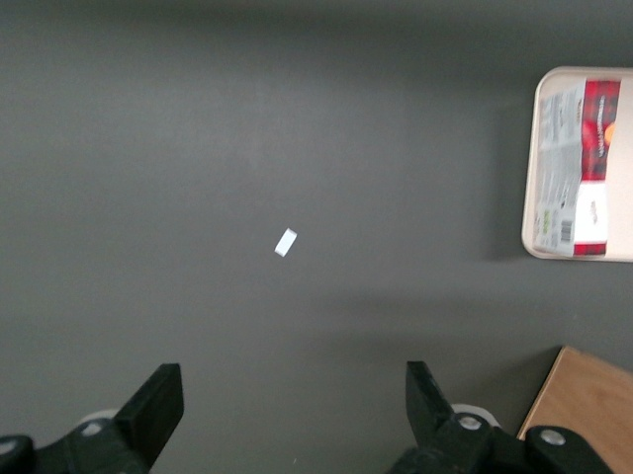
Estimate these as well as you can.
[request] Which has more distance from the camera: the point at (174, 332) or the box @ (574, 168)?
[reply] the point at (174, 332)
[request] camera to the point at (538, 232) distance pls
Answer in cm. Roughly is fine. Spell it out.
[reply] fifty-five centimetres
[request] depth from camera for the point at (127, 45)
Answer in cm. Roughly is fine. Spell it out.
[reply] fifty-four centimetres
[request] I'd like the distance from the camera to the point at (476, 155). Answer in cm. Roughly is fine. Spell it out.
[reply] fifty-five centimetres
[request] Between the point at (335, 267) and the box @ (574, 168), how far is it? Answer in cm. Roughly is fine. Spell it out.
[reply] thirty-three centimetres
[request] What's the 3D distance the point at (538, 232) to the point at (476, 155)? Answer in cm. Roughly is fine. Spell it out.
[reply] fourteen centimetres
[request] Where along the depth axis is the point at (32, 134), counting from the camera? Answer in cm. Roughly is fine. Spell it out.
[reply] fifty-six centimetres
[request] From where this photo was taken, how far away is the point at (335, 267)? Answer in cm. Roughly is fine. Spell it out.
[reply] fifty-seven centimetres
